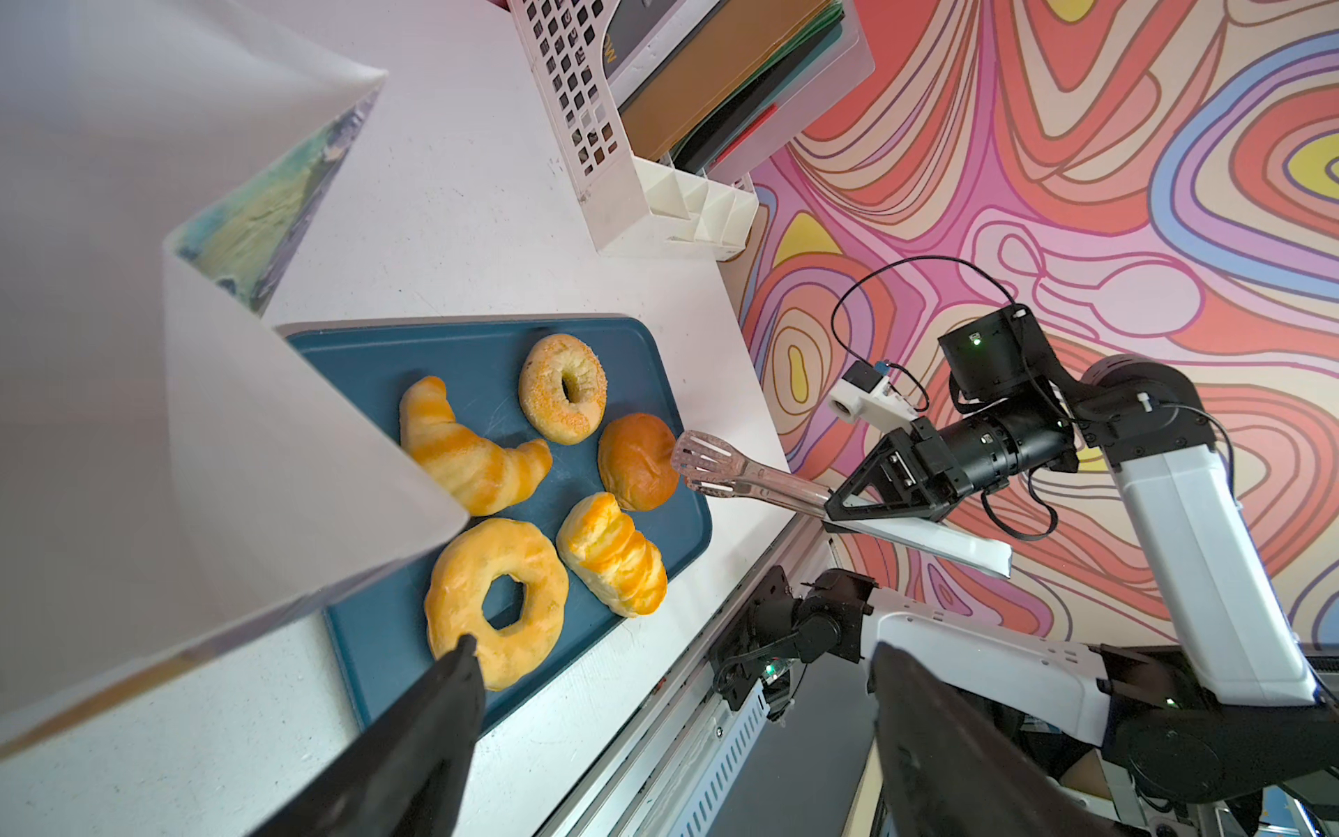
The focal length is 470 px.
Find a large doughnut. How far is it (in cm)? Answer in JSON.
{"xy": [504, 547], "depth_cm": 33.2}
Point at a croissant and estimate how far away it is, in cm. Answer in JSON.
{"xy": [490, 478], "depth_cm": 32.6}
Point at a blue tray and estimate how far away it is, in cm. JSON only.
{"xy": [379, 358], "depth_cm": 32.8}
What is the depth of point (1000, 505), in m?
0.695
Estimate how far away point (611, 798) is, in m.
0.378
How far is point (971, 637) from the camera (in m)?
0.445
